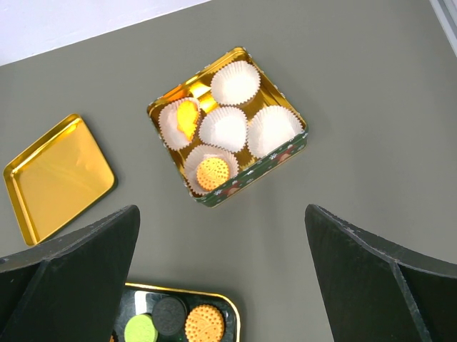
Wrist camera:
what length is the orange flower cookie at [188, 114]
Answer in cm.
Roughly 6 cm.
